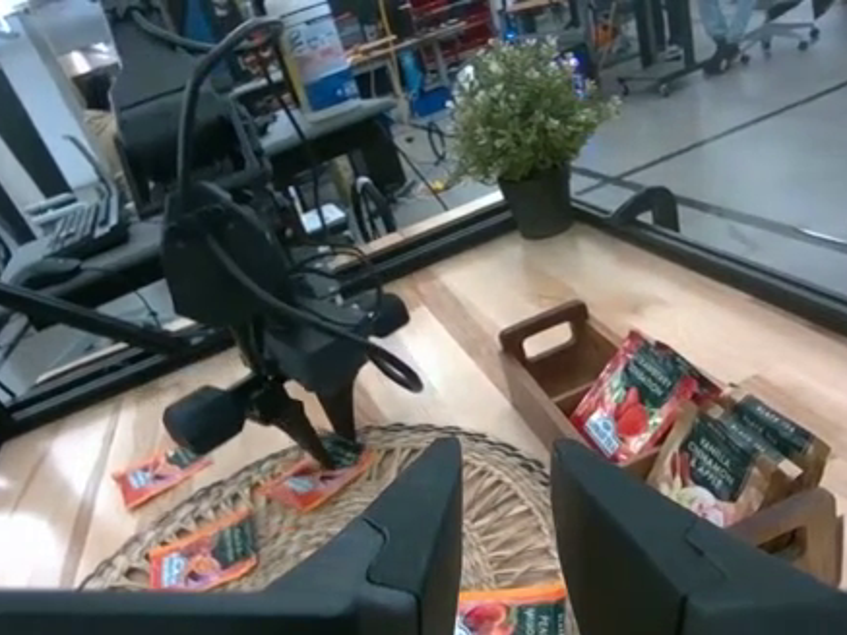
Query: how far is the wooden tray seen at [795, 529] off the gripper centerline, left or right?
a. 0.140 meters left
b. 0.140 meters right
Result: b
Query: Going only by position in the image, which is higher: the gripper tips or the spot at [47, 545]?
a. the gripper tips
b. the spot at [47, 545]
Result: a
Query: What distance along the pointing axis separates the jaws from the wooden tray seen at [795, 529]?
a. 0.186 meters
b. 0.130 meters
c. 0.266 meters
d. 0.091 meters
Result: b
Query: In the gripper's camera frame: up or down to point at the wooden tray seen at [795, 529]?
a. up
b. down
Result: b
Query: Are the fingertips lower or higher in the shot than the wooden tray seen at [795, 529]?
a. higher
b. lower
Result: a
